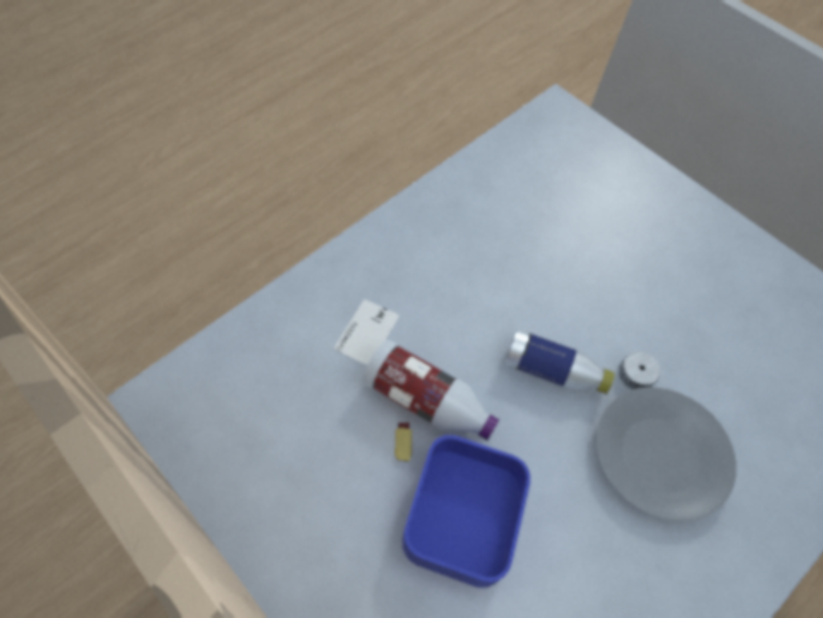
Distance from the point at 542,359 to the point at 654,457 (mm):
176 mm
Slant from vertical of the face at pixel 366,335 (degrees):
90°
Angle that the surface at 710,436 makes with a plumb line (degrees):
63°
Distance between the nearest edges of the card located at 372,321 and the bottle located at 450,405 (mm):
10 mm
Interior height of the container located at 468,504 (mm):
47 mm
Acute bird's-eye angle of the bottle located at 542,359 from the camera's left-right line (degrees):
21°
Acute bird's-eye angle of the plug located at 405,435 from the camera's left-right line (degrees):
89°
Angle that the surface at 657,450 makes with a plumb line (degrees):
90°
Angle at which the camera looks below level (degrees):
60°
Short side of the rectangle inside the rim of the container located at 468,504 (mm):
109 mm
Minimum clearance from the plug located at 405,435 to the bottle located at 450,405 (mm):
14 mm
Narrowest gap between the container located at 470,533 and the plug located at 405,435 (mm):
18 mm
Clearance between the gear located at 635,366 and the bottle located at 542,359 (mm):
17 mm
